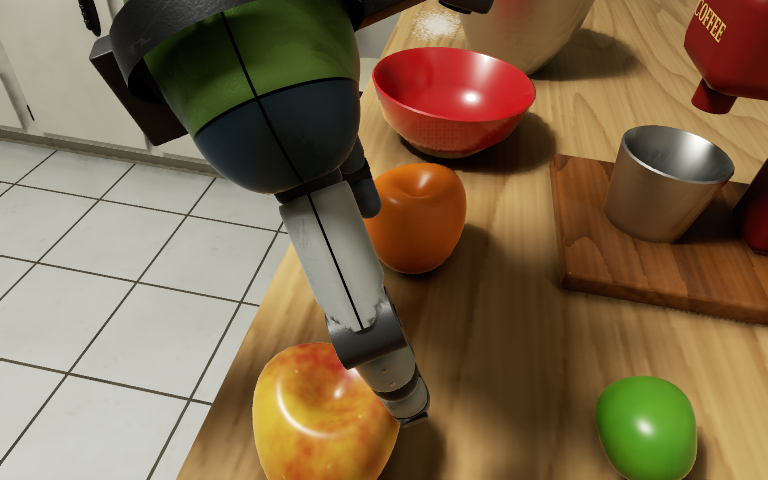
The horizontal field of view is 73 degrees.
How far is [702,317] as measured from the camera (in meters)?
0.358

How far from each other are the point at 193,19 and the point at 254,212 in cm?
167.4

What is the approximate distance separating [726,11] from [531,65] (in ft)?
1.110

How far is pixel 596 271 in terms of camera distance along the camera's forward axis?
358mm

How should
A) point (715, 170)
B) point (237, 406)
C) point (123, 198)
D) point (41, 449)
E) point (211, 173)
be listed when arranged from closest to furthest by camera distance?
point (237, 406) < point (715, 170) < point (41, 449) < point (123, 198) < point (211, 173)

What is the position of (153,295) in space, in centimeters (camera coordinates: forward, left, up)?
(144.1, 64.2, -15.5)

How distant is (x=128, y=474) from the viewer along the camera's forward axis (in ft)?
3.546

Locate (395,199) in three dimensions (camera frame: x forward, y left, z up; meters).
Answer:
(0.325, -0.007, 0.025)

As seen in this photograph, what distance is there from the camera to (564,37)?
0.585 metres

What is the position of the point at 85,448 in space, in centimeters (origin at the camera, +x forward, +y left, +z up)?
(111.4, 64.3, -44.9)

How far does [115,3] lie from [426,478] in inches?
63.70

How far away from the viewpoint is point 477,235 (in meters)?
0.406

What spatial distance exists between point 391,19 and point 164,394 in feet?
4.664

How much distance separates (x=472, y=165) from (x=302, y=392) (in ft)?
1.014

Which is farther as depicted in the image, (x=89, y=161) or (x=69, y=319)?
(x=89, y=161)

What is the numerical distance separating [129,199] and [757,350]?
1794 millimetres

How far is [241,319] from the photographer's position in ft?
4.595

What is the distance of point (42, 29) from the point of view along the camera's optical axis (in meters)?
1.523

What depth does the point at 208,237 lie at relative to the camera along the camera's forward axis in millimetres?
1630

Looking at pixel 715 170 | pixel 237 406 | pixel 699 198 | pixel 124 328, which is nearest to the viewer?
pixel 237 406

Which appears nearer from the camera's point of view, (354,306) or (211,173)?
(354,306)

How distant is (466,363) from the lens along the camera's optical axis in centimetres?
31.6

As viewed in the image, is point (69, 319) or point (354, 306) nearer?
point (354, 306)
